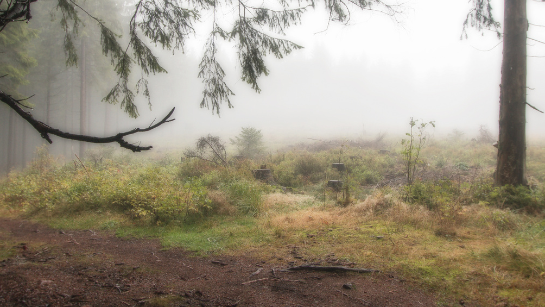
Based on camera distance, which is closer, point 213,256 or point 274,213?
point 213,256

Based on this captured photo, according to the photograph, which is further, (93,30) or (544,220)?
(93,30)

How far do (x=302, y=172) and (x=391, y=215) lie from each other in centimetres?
598

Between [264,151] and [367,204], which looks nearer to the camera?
[367,204]

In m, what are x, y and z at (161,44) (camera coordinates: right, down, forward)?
(-1.39, -1.38, 4.48)

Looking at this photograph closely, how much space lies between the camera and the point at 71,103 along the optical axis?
31250 mm

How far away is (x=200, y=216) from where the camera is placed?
6997 millimetres

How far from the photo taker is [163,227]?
6.59 meters

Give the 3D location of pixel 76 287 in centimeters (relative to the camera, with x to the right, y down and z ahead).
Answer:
(-188, 126, 372)

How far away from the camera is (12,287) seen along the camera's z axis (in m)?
3.54

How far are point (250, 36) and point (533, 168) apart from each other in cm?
1104

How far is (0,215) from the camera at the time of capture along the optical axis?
26.3 feet

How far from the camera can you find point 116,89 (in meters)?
4.46

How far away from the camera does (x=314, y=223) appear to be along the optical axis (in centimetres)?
627

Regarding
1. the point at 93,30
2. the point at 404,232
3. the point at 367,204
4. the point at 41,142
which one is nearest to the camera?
the point at 404,232

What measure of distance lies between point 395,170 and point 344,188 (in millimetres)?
4585

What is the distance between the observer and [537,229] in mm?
5449

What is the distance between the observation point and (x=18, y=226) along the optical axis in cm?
692

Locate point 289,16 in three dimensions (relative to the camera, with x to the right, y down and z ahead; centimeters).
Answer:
(20, -160, 407)

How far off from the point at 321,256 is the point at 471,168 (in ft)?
30.8

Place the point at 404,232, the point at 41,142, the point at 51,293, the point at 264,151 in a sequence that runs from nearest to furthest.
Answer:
the point at 51,293
the point at 404,232
the point at 264,151
the point at 41,142

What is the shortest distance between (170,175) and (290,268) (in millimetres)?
6581

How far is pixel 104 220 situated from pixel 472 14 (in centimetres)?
676
